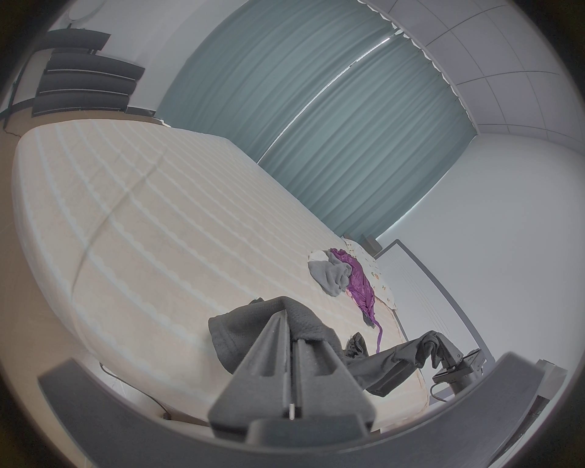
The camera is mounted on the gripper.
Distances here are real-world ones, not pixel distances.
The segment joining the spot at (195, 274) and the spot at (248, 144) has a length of five feet.
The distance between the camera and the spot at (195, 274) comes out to one foot.
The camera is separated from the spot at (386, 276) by five feet.
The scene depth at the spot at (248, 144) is five feet.
